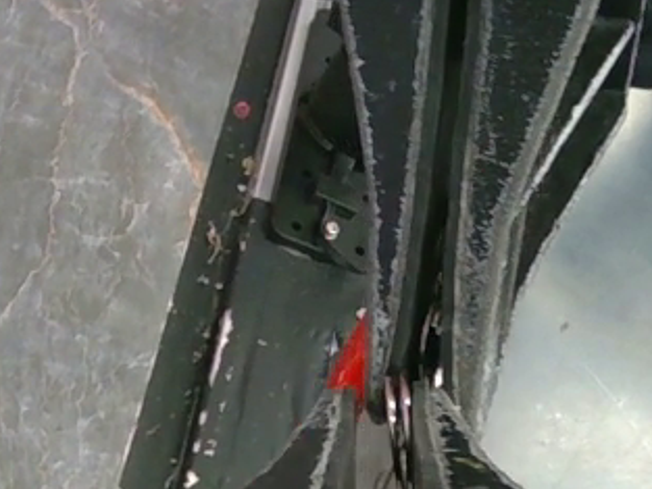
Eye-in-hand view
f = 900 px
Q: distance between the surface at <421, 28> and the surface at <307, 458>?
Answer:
0.063 metres
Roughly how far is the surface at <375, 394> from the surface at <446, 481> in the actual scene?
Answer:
0.053 metres
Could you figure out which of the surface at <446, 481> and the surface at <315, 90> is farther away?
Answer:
The surface at <315, 90>
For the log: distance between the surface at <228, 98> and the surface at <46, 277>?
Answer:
0.171 metres
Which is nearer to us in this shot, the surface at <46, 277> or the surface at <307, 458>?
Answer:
The surface at <307, 458>
